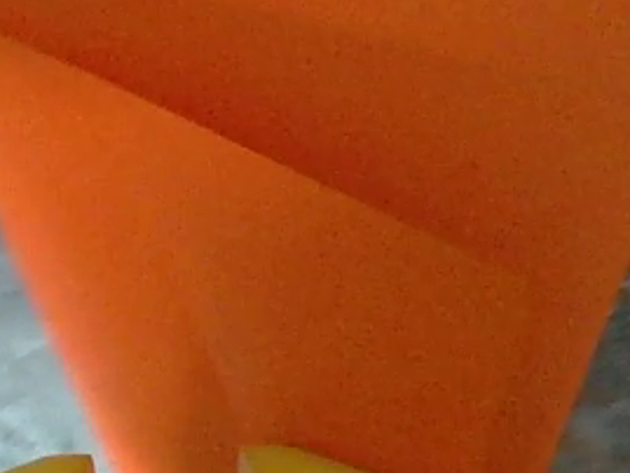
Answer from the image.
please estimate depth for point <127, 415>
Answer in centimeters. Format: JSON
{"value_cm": 11.8}
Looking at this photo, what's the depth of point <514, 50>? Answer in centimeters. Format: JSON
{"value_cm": 9.6}
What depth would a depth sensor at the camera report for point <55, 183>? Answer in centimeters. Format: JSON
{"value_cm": 11.6}
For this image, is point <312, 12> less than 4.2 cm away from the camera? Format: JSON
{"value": false}
